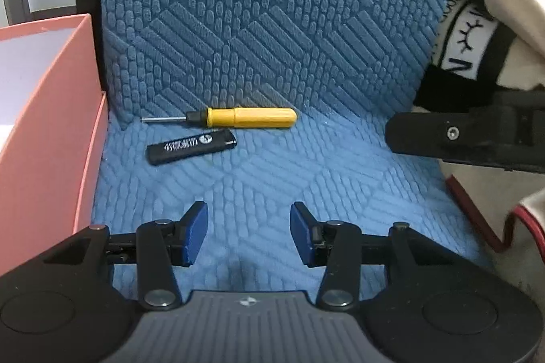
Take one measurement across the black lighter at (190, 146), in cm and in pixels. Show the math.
Real size: about 8.5 cm
Edges: (146, 156), (235, 137)
Apparent size = sqrt((235 - 146)^2 + (156 - 137)^2) = 91 px
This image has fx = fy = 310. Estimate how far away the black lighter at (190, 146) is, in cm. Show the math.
Depth = focal length * real size / apparent size = 310 * 8.5 / 91 = 29.0 cm
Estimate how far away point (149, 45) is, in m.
0.260
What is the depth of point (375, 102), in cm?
33.9
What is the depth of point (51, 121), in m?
0.153
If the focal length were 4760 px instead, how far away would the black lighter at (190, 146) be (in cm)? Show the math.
Depth = focal length * real size / apparent size = 4760 * 8.5 / 91 = 444.6 cm
